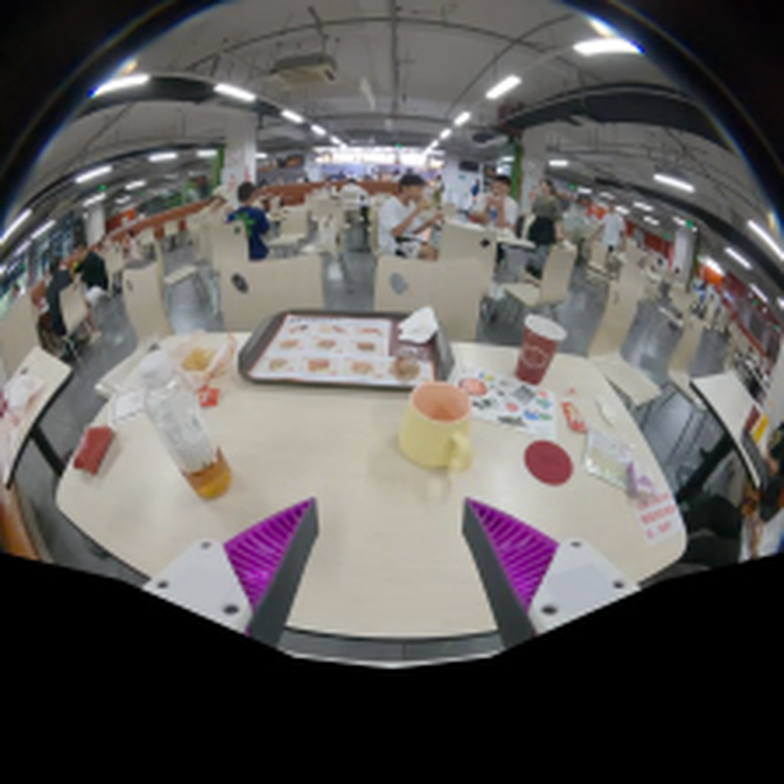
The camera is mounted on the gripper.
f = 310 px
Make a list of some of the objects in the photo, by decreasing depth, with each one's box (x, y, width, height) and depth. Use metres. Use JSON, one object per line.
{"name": "beige chair", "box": [266, 206, 42, 46], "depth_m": 3.063}
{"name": "beige chair", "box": [504, 245, 74, 73], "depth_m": 1.815}
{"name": "beige chair", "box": [588, 284, 74, 129], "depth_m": 1.230}
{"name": "beige chair", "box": [374, 256, 112, 87], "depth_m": 0.922}
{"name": "beige chair", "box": [220, 256, 106, 76], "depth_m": 0.865}
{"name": "crumpled white napkin", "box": [399, 308, 39, 35], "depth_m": 0.702}
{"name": "food wrapper", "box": [172, 332, 66, 60], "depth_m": 0.652}
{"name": "sticker sheet", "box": [252, 315, 182, 73], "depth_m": 0.636}
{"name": "brown serving tray", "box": [238, 308, 217, 84], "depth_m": 0.619}
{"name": "sticker sheet", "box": [455, 368, 101, 73], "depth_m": 0.550}
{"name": "red paper cup", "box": [518, 315, 49, 70], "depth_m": 0.531}
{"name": "red packet", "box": [560, 402, 28, 32], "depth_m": 0.526}
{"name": "red packet", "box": [200, 388, 20, 22], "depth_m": 0.497}
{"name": "red round coaster", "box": [525, 441, 49, 45], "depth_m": 0.438}
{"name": "yellow mug", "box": [399, 382, 73, 90], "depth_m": 0.374}
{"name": "clear plastic bottle", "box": [140, 350, 91, 150], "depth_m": 0.256}

